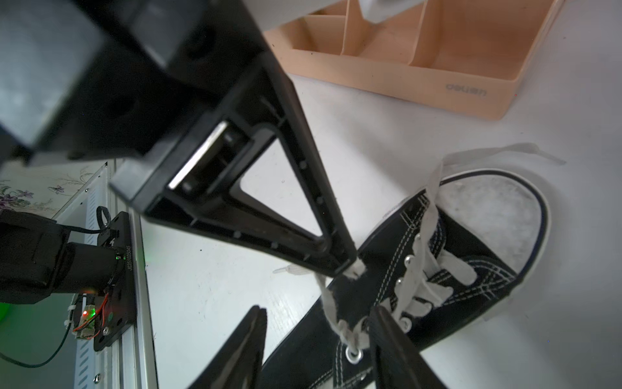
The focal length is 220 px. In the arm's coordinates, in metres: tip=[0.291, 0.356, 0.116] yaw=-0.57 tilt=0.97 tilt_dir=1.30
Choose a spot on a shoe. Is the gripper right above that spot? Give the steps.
Shoe: at (450, 254)
Where the gripper would land: (364, 312)
Gap right in the picture: about 0.067 m
Gap up in the picture: about 0.033 m
Picture right, in the arm's axes = (cos(yaw), sin(yaw)) = (cos(-0.57), sin(-0.57)) = (0.842, -0.540)
Picture up, in the arm's axes = (-sin(yaw), cos(yaw)) = (0.540, 0.842)
Move = gap right * picture right + gap up * picture up = 0.067 * (0.842, -0.540) + 0.033 * (0.540, 0.842) = (0.074, -0.008) m
Goal = tip + move = (0.291, 0.356) + (0.074, -0.008) = (0.365, 0.348) m
Length of the move = sqrt(0.074^2 + (-0.008)^2) = 0.074 m
Lined up (within 0.02 m)? 0.074 >= 0.02, so no
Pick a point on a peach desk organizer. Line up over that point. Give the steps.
Peach desk organizer: at (448, 55)
Where the gripper would land: (364, 312)
Gap right in the picture: about 0.113 m
Gap up in the picture: about 0.226 m
Picture right, in the arm's axes = (cos(yaw), sin(yaw)) = (cos(-0.57), sin(-0.57)) = (0.842, -0.540)
Picture up, in the arm's axes = (-sin(yaw), cos(yaw)) = (0.540, 0.842)
Move = gap right * picture right + gap up * picture up = 0.113 * (0.842, -0.540) + 0.226 * (0.540, 0.842) = (0.217, 0.129) m
Goal = tip + move = (0.291, 0.356) + (0.217, 0.129) = (0.508, 0.485) m
Length of the move = sqrt(0.217^2 + 0.129^2) = 0.252 m
Lined up before the move (within 0.02 m)? 0.252 >= 0.02, so no
